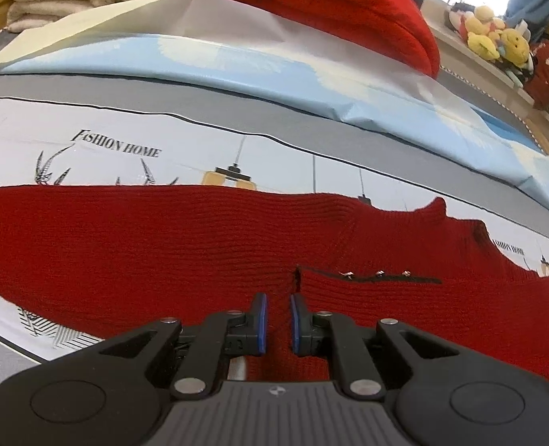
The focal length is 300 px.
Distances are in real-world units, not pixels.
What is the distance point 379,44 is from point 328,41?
108 millimetres

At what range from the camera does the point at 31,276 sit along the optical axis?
20.1cm

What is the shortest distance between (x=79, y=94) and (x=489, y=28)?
1.51 m

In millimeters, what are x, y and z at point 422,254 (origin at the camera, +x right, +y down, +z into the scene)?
(171, 36, 315)

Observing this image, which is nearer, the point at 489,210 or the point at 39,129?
the point at 39,129

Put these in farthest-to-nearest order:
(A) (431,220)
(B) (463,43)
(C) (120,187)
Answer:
(B) (463,43), (A) (431,220), (C) (120,187)

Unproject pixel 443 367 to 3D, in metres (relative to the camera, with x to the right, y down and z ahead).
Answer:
(0.043, 0.037, 0.061)

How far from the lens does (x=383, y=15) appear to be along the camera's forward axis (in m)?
0.45

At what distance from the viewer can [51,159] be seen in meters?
0.28

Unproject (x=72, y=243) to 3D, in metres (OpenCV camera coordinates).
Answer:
(-0.188, 0.018, 0.232)

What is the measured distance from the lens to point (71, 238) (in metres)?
0.23

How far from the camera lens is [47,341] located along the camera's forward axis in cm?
18.2

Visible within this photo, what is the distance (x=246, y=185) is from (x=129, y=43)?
1.248ft

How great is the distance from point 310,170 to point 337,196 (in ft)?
0.21

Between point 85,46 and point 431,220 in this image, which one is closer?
point 431,220

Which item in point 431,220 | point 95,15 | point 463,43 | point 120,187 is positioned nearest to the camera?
point 120,187

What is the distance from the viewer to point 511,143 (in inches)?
25.23

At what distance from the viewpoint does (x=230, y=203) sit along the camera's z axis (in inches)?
11.66

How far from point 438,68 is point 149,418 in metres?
0.77

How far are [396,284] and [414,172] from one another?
240mm

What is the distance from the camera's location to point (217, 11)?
0.44 meters

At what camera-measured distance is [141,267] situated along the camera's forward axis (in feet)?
0.78

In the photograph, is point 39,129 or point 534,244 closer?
point 39,129
